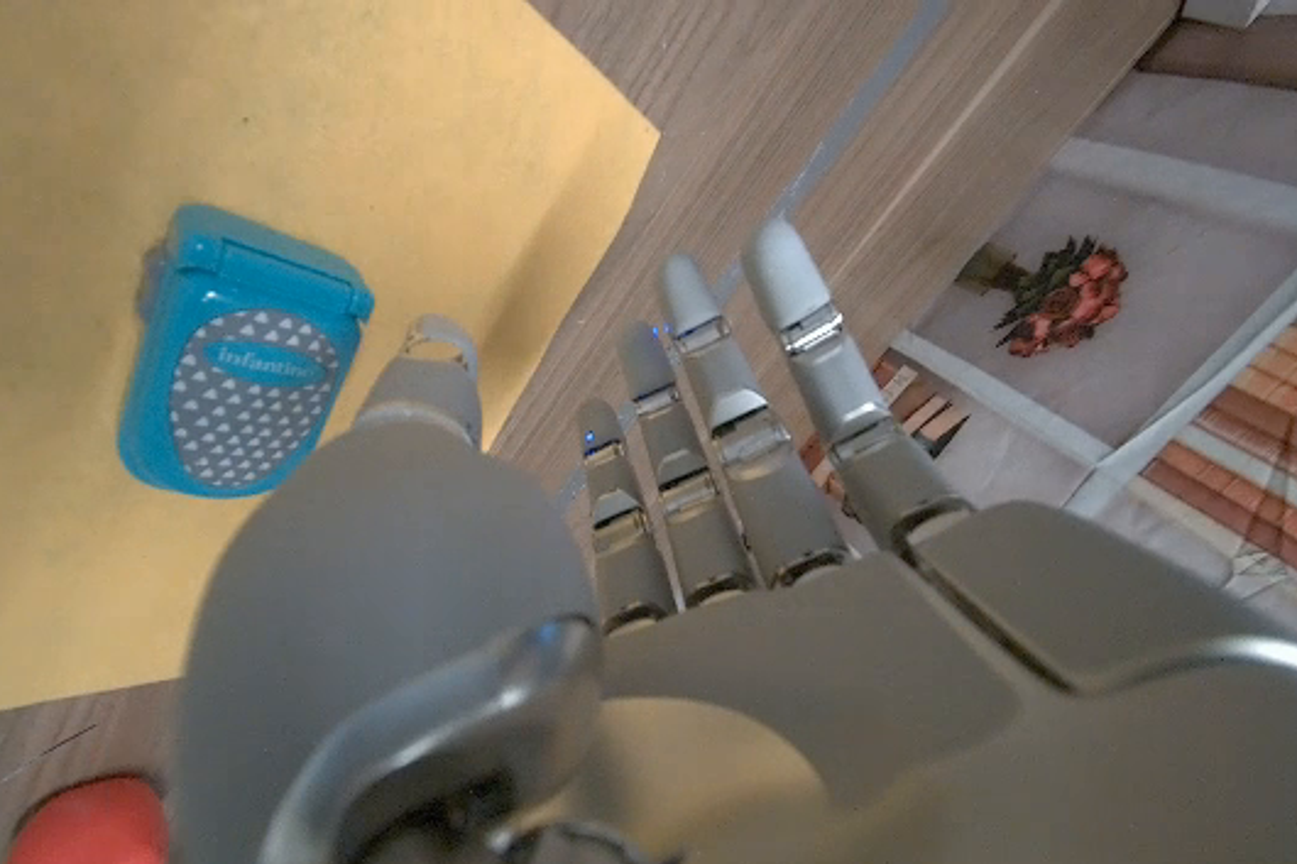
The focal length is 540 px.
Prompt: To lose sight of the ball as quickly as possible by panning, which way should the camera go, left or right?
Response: right

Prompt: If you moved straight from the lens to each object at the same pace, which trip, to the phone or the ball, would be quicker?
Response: the phone

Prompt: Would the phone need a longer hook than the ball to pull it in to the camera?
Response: no

